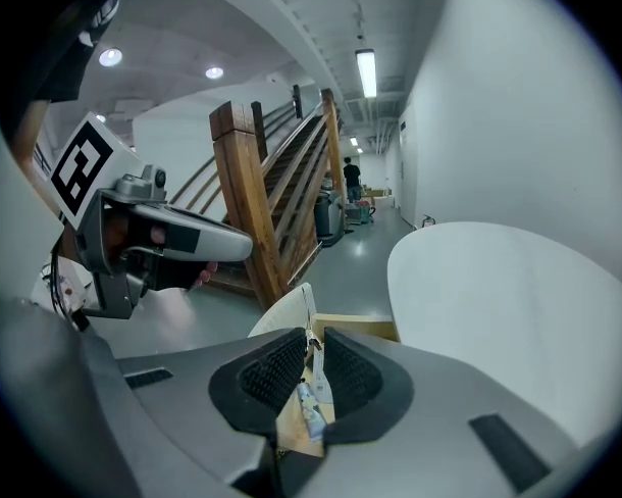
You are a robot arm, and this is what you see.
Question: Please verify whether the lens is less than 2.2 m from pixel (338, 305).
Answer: Yes

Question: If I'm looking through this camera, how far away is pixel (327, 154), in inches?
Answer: 87.5 in

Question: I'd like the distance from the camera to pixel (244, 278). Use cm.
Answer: 142.1 cm

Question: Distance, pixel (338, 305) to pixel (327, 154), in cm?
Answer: 221.0 cm

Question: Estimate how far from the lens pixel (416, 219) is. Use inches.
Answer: 84.1 in

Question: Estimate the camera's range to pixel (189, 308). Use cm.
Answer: 127.7 cm

